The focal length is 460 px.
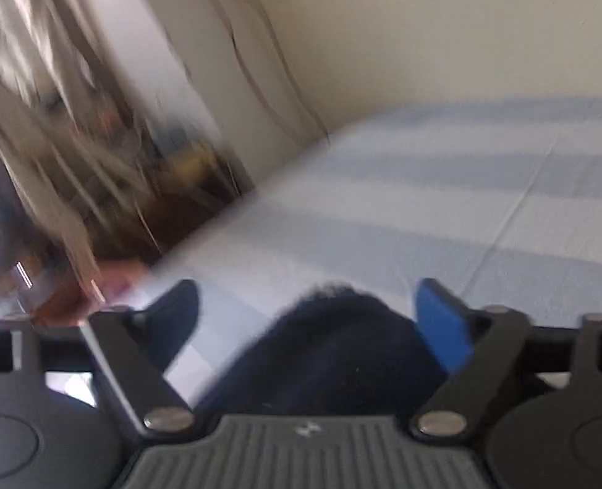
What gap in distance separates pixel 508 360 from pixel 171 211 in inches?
24.66

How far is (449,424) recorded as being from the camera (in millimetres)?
61

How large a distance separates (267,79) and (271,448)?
0.805 metres

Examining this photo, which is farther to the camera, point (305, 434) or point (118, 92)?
point (118, 92)

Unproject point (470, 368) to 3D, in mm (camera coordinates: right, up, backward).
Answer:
(29, -22, -76)

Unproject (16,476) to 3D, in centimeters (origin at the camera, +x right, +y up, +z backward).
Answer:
(-3.7, -3.1, -4.6)

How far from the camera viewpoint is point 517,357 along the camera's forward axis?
77mm

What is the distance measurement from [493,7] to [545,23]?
0.220ft

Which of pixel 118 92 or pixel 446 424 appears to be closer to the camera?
pixel 446 424

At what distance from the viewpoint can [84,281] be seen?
0.594 meters

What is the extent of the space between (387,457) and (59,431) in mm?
45

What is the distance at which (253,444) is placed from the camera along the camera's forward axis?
58 millimetres

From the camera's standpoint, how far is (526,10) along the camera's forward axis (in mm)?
420

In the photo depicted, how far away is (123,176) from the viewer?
631 mm

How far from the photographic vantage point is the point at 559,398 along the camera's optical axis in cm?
6.1

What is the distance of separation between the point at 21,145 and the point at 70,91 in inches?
17.83

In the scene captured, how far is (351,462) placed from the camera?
0.054m

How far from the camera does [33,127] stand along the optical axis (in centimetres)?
53.7

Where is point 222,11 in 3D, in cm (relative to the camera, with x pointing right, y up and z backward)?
(-14.2, 40.6, -72.9)
